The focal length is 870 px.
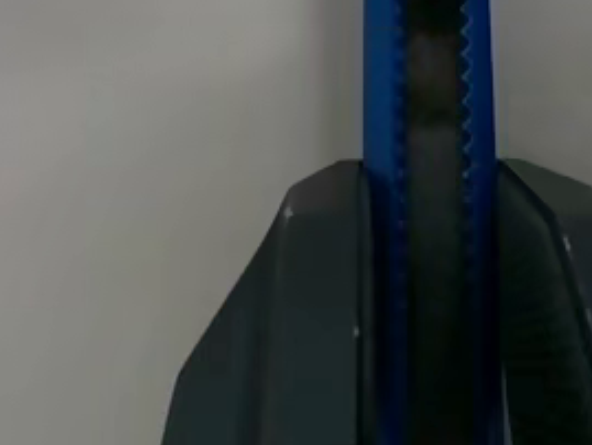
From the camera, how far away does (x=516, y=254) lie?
0.081m

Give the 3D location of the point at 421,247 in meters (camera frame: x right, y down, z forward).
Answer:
(0.013, 0.002, 0.088)

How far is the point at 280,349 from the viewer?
0.067 meters

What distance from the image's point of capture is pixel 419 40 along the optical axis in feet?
0.304

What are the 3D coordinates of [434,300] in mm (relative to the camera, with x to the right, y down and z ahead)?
(14, 8, 87)

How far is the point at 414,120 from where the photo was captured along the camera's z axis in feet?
0.299

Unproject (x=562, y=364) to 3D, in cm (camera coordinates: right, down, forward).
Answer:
(2.1, 1.1, 6.7)

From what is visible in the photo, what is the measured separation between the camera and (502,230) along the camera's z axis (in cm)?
8.5

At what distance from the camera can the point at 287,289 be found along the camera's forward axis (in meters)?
0.071

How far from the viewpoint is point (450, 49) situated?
0.092 meters

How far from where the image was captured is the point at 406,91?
9.2cm

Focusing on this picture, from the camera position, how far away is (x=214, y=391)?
0.067 m
